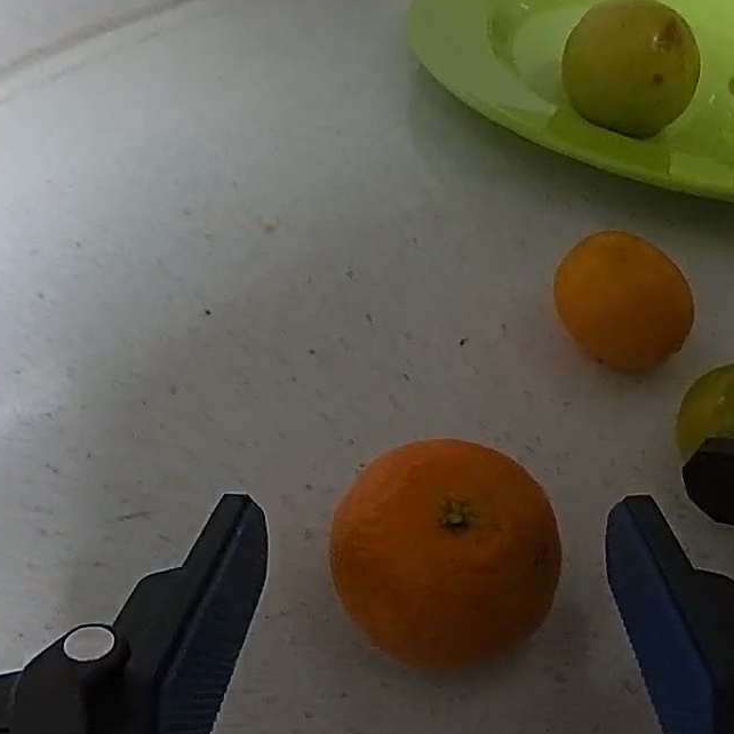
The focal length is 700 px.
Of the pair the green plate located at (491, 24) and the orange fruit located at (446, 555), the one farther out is the green plate.
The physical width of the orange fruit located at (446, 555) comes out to 1.5 in.
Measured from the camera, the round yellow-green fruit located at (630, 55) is 8.1 in away.
